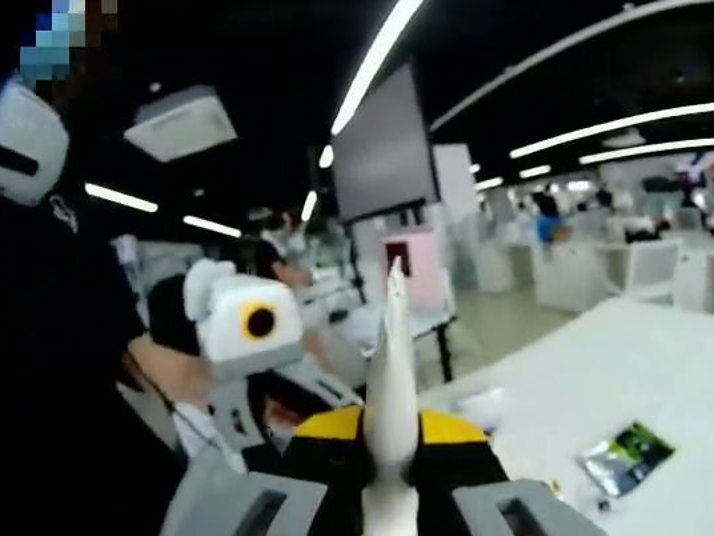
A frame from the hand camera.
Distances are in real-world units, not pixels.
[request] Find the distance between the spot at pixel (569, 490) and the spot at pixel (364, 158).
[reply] 0.93 meters
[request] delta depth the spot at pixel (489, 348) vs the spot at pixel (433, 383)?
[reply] 0.34 meters
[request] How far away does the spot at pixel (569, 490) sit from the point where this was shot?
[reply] 0.21 meters
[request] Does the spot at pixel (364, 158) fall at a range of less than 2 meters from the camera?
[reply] Yep
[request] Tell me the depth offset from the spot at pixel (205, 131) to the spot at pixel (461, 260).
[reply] 1.89 meters
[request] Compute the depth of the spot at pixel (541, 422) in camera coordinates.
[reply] 0.38 meters
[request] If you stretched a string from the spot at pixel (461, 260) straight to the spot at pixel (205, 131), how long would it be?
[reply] 3.85 meters
